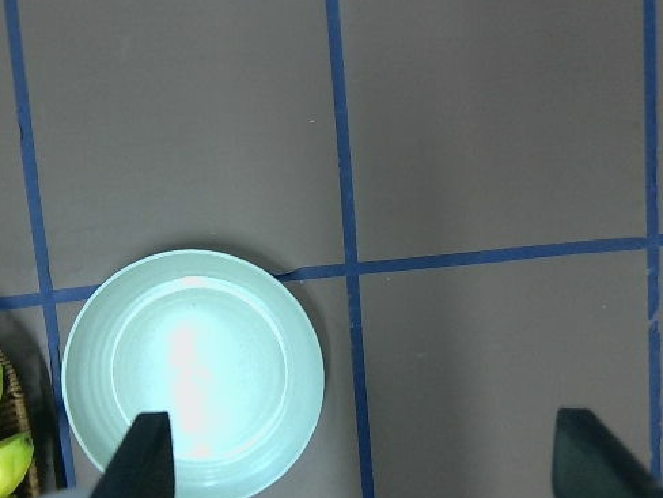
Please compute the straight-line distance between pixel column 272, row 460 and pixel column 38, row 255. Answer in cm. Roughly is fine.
24
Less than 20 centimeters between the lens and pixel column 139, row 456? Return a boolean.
True
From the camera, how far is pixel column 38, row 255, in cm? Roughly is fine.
49
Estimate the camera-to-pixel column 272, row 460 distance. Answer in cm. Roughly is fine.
49
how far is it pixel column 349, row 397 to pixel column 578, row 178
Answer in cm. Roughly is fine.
25
